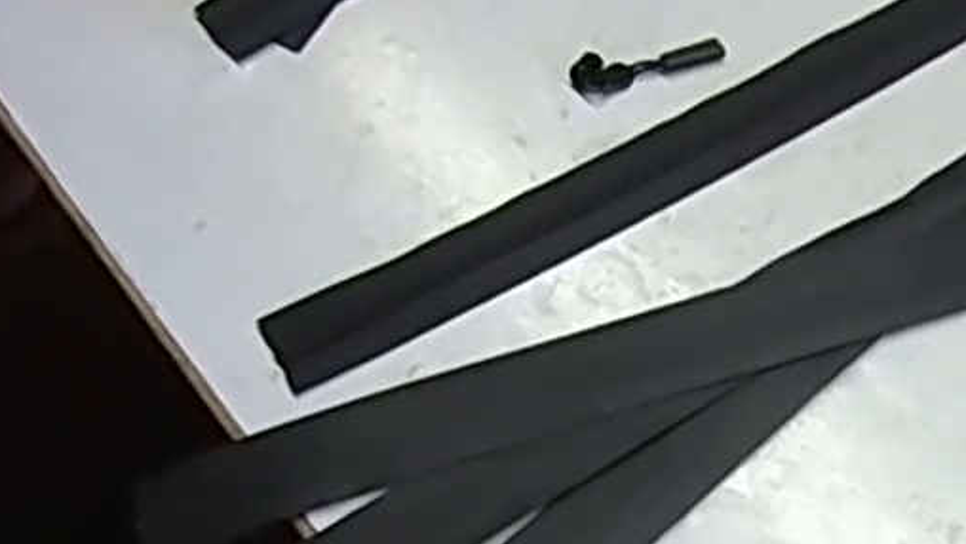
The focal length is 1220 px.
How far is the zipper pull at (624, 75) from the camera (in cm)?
45.6
